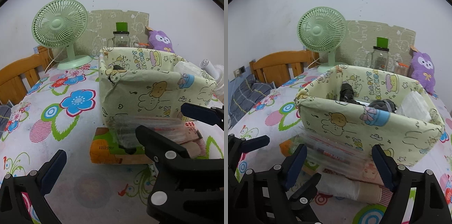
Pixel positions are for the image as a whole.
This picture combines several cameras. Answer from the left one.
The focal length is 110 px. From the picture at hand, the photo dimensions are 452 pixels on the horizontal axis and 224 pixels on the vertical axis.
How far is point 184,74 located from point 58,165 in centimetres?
16.8

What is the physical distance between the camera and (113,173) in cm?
11.8

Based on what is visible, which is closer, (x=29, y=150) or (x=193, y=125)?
(x=29, y=150)

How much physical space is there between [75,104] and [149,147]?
0.617 ft

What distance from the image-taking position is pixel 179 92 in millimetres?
116

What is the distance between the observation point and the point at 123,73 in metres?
0.09

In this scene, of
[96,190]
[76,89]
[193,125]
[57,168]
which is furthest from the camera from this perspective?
[76,89]

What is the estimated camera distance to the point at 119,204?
0.09 metres

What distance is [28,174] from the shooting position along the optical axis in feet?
0.18

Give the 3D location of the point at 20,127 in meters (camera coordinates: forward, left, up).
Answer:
(0.176, 0.211, -0.031)

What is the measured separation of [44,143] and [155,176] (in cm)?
18.1

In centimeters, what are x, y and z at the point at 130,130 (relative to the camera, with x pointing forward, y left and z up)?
(11.4, -2.0, -2.0)

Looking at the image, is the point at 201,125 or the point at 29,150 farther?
the point at 201,125

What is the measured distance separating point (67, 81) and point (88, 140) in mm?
233

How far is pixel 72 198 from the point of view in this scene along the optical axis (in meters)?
0.09

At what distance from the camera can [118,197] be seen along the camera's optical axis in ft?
0.31

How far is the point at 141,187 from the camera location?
4.02 inches
